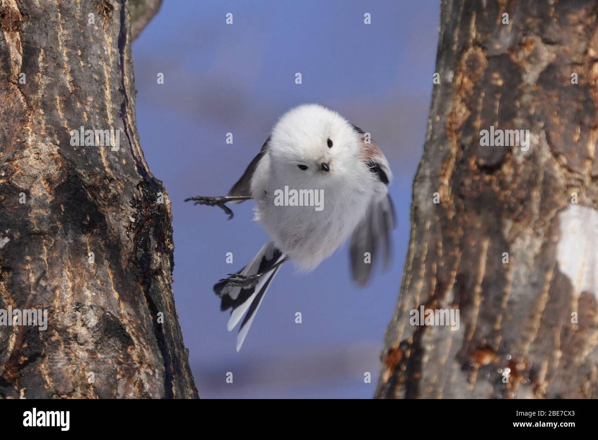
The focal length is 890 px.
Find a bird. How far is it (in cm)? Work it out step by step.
Location: (308, 204)
Opposite edges: (227, 328), (360, 129)
Size in the image = sqrt((360 - 227)^2 + (328 - 129)^2) = 239 px
True size: about 10.0 cm
Distance = focal length * true size / size in the image = 890 * 10.0 / 239 = 37.2 cm
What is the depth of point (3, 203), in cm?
27.6
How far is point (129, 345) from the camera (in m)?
0.27
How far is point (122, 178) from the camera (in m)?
0.29
